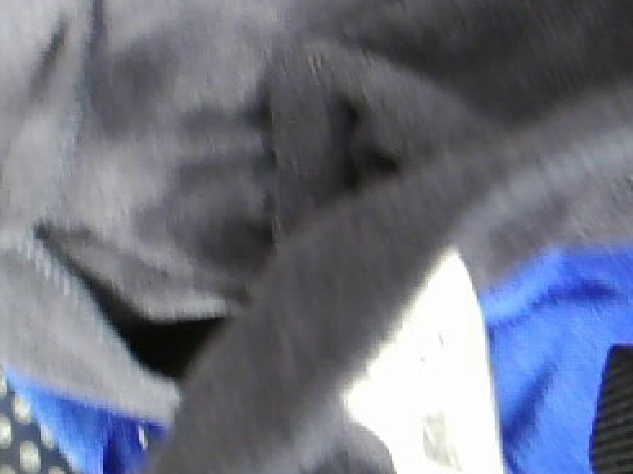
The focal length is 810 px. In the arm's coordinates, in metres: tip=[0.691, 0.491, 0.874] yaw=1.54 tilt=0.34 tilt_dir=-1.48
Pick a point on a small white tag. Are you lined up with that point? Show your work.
Small white tag: pixel (422, 397)
Going straight down, the gripper lands at: (278, 406)
Offset right in the picture ≈ 0.021 m
Offset up in the picture ≈ 0.007 m
Picture right, in the arm's axes = (cos(yaw), sin(yaw)) = (cos(1.54), sin(1.54)) = (0.031, 1.000)
Picture up, in the arm's axes = (-sin(yaw), cos(yaw)) = (-1.000, 0.031)
Move = offset right × picture right + offset up × picture up = 0.021 × (0.031, 1.000) + 0.007 × (-1.000, 0.031) = (-0.006, 0.021) m
New position = tip + move = (0.691, 0.491) + (-0.006, 0.021) = (0.685, 0.512) m
Distance to move = √((-0.006)² + 0.021²) = 0.022 m
Lined up (within 0.02 m)? 0.022 ≥ 0.02, so no
